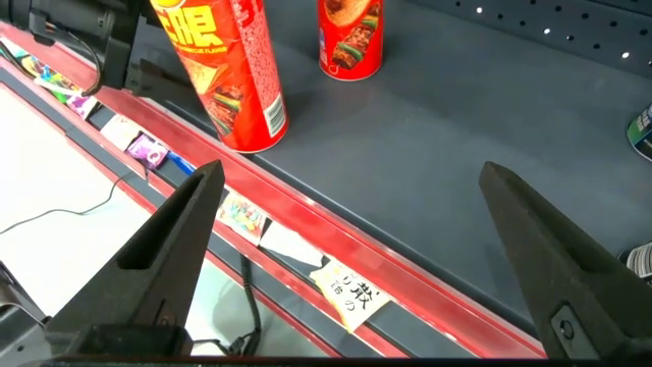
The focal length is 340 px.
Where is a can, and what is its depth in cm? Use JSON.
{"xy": [216, 29], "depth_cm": 19.6}
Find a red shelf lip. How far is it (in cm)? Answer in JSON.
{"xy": [451, 312], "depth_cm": 24.0}
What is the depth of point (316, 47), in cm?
37.6
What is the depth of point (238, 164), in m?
0.303
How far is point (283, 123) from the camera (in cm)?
29.5
